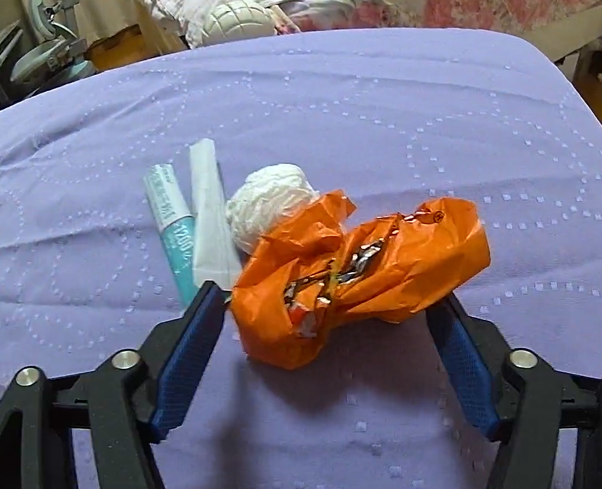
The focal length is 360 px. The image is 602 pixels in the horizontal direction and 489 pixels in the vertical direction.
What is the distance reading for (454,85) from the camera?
0.210 meters

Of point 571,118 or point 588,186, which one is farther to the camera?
point 571,118

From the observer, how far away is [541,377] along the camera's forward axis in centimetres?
6.6

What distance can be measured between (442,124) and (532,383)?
164 millimetres

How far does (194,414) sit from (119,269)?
0.086 metres

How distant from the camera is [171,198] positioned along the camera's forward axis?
17.8 centimetres

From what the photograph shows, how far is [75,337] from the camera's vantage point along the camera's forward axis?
15.1 cm

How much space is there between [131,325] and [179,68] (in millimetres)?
233

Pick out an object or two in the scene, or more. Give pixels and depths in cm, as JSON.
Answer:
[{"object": "white paper ball", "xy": [269, 202], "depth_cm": 13.2}, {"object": "teal-and-white tube", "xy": [172, 221], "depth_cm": 17.1}, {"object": "lavender bedspread", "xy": [384, 109], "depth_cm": 20.6}, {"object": "crumpled orange wrapper", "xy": [355, 280], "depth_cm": 10.5}, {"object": "flat white sachet", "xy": [210, 217], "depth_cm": 16.3}]

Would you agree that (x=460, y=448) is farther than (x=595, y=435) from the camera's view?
Yes

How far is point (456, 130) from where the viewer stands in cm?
18.5

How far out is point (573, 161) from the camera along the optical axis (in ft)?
0.517

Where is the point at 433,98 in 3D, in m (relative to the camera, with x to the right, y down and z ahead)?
(0.084, -0.091, 0.205)

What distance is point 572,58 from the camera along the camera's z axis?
34.93 inches

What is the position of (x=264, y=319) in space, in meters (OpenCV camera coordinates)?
(-0.011, 0.023, 0.107)

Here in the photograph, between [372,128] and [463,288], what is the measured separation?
0.108m

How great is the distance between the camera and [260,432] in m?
0.119

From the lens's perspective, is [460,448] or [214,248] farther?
[214,248]
